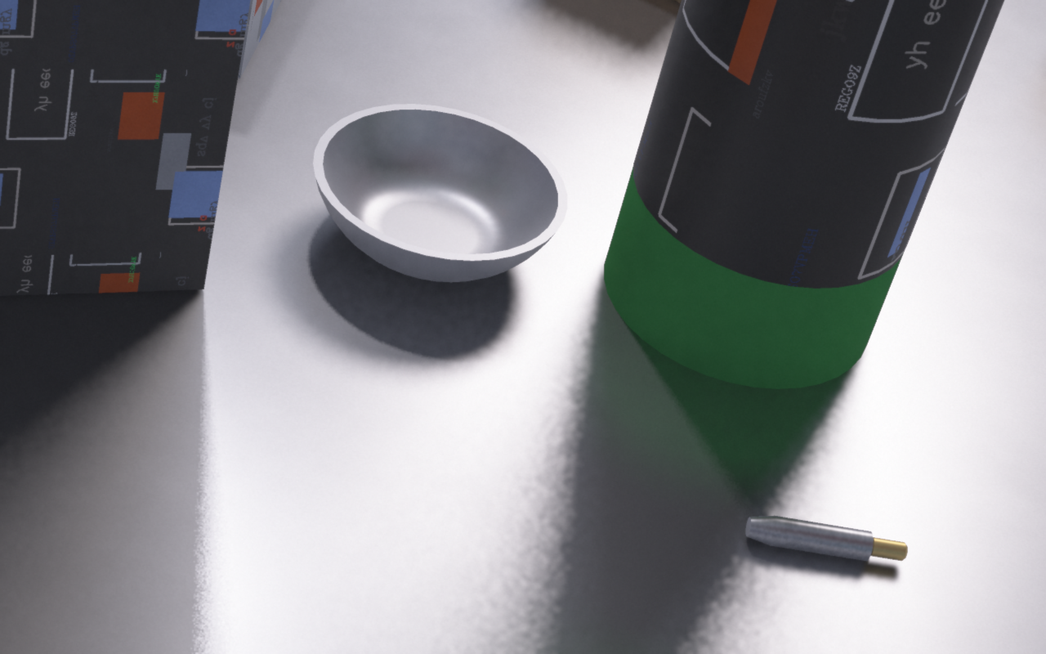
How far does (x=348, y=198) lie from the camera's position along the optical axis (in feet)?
2.37

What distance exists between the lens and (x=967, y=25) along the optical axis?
2.087ft

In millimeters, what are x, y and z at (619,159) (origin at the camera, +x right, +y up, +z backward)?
(33, 57, -787)

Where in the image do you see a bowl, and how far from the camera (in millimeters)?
(438, 190), 742 millimeters

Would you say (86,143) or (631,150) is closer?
(86,143)

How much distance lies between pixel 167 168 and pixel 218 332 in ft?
0.17

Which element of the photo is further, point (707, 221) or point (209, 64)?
point (707, 221)

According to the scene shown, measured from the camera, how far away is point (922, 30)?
2.063ft

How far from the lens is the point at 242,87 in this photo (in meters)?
0.77

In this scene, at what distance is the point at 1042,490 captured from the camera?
0.70 metres

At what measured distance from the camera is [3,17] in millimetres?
604

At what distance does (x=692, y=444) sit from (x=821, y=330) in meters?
0.06

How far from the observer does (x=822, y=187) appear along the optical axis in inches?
25.95

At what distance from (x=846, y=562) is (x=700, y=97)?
139 mm

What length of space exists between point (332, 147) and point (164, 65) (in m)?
0.10

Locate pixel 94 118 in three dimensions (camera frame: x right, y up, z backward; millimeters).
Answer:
(-117, 57, -633)

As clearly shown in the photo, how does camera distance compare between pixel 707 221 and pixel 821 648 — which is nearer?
pixel 821 648

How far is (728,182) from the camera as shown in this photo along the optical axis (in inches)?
26.25
